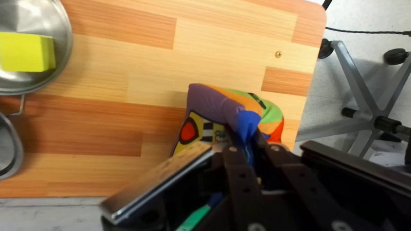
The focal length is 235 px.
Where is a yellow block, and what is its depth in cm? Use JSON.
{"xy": [26, 51], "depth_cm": 18.7}
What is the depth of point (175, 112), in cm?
26.6
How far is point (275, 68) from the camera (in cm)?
28.2
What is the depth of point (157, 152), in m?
0.27
